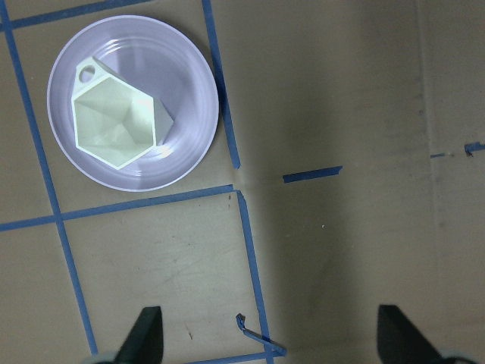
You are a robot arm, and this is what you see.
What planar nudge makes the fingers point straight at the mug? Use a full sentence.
In the plane at right angles to the fingers, the tool must move to align with the mug by 16.4 cm left and 9.8 cm up.

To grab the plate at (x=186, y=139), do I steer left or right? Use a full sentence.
The side of the gripper that the plate is on is the left.

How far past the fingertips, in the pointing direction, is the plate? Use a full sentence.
The along-axis distance from the fingertips to the plate works out to 27.8 cm.

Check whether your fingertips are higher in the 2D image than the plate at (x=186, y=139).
No.

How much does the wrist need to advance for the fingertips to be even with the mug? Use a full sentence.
Along the tool axis, the mug sits beyond the tool tip by 25.9 cm.

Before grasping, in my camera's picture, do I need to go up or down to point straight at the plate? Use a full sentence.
Aiming the end effector at the plate requires, in the camera image, a move up.

